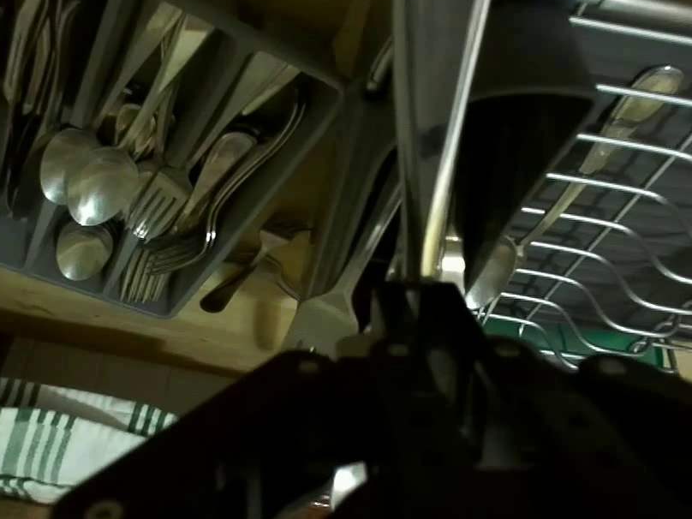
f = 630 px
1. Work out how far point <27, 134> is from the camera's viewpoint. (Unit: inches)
14.6 inches
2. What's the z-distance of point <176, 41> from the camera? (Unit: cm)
31.5 centimeters
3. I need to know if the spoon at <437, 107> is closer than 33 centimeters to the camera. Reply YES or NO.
YES
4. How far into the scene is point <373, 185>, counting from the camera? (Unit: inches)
8.6 inches
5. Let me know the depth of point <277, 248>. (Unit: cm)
47.7 centimeters
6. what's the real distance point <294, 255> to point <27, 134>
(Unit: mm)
203 millimeters
